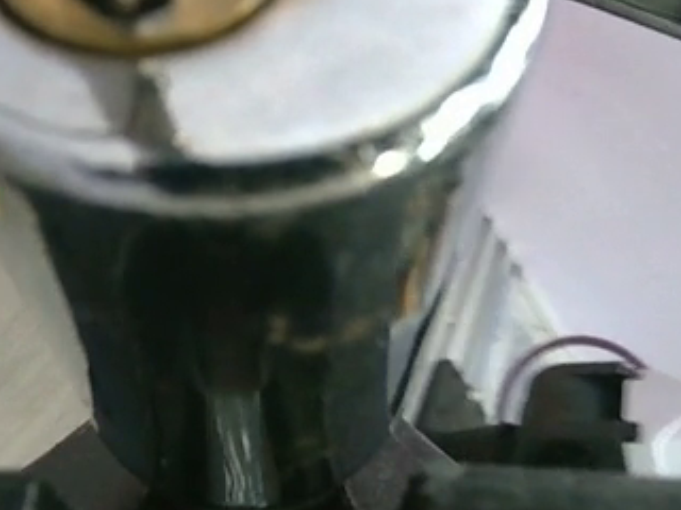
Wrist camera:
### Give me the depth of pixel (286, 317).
Roughly 51 millimeters

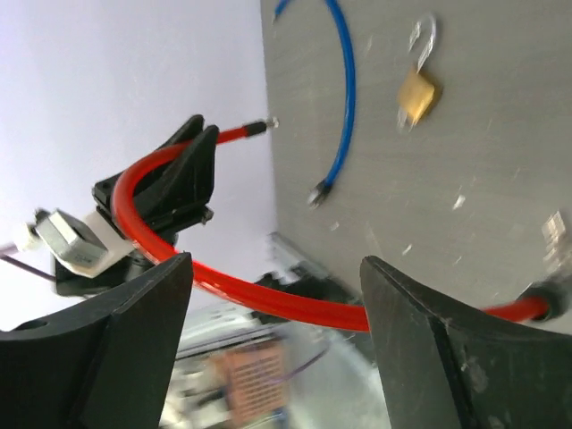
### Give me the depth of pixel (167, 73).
Roughly 820 millimeters

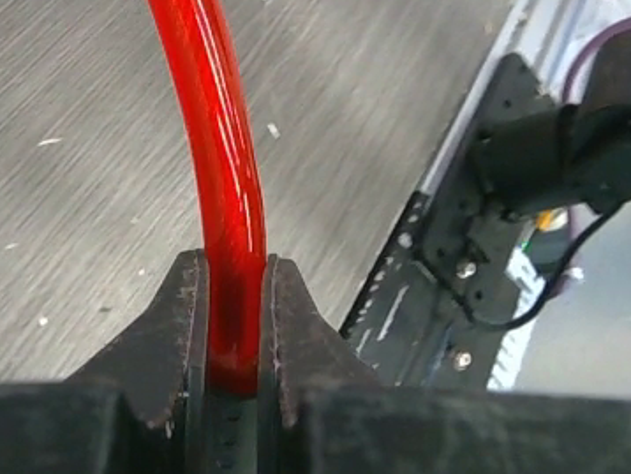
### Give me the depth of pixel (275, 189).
Roughly 365 millimeters

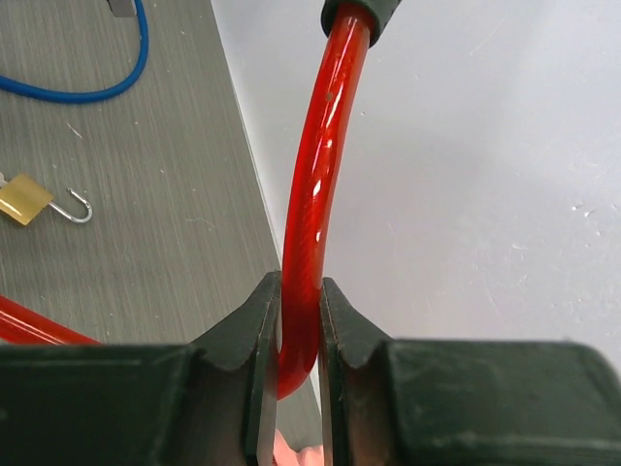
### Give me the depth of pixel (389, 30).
Roughly 607 millimeters

